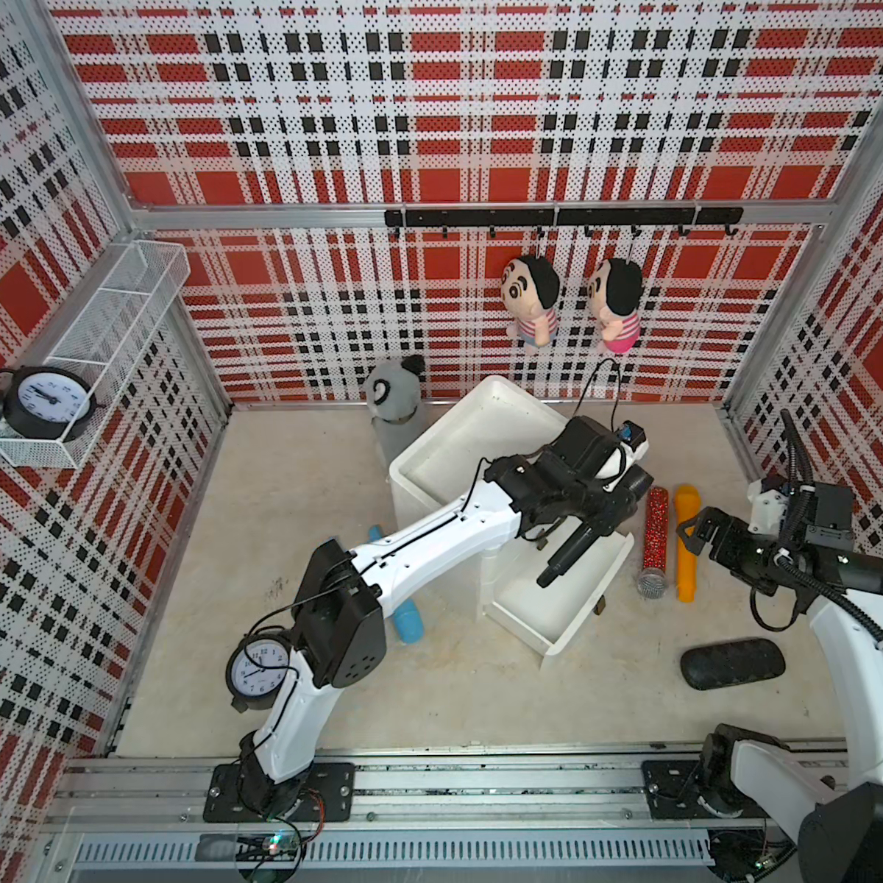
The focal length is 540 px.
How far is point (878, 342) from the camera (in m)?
0.86
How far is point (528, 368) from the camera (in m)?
1.24
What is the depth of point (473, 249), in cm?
99.2
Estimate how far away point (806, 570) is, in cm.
54.5
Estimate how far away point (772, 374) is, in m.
1.14
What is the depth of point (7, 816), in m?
0.67
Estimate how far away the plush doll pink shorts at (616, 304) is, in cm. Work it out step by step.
Physical size ~ 16.5 cm
Edges: (616, 257), (616, 351)
Apparent size = 351 - 257 = 94 px
Distance = focal length * physical size / apparent size = 540 * 16.5 / 94 = 94.8 cm
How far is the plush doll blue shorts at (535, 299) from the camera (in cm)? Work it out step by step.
Physical size ~ 16.0 cm
Edges: (517, 258), (553, 340)
Apparent size = sqrt((553 - 517)**2 + (340 - 258)**2) = 90 px
Distance = focal length * physical size / apparent size = 540 * 16.0 / 90 = 96.0 cm
